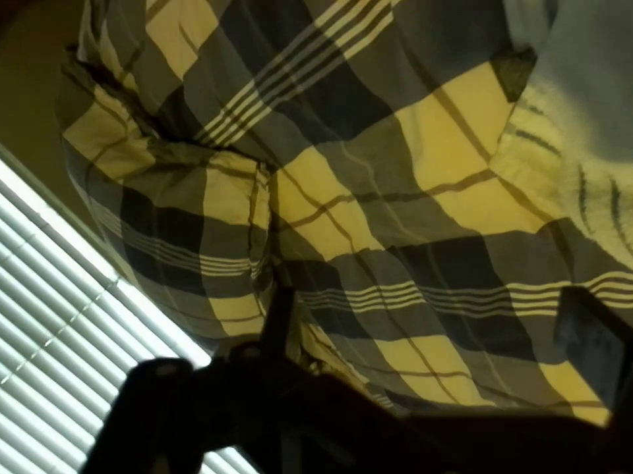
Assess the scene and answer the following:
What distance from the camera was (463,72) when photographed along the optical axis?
315 millimetres

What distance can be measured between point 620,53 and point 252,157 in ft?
1.572

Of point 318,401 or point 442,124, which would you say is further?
point 442,124

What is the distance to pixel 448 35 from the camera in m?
0.302

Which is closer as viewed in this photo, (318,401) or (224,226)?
(318,401)

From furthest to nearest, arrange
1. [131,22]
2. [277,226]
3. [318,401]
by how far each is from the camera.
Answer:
[277,226] > [131,22] > [318,401]

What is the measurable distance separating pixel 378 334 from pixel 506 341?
0.271m

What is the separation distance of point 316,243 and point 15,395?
1.080m

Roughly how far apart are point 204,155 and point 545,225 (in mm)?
439

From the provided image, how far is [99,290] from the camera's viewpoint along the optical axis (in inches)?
56.23

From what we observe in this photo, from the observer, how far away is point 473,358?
24.70 inches

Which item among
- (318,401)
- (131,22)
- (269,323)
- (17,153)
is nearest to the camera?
(318,401)

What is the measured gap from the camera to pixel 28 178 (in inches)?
52.34

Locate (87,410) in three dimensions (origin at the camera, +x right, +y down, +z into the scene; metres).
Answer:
(-0.646, 0.492, 1.398)

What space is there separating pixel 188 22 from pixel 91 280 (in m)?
1.088

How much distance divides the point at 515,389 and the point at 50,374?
125.1cm

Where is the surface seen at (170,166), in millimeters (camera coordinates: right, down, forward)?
(-202, -97, 683)

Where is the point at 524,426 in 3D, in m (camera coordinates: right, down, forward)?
(0.040, 0.036, 0.090)

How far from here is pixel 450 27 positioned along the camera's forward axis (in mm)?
297

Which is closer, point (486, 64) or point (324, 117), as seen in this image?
point (486, 64)

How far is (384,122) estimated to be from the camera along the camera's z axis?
0.405 m

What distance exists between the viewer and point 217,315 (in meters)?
0.812

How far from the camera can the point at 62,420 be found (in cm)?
136.7
